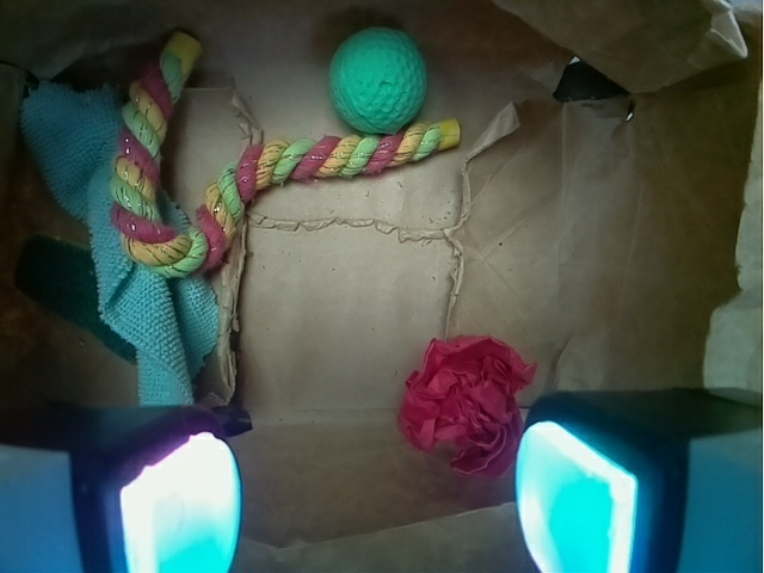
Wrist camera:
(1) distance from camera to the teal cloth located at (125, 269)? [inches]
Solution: ~6.1 in
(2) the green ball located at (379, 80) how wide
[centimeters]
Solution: ~4.2 cm
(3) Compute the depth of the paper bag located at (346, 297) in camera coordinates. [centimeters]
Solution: ~20.3 cm
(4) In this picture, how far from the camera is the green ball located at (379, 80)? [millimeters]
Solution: ~156 mm
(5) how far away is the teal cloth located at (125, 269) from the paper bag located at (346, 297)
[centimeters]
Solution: ~10.0 cm
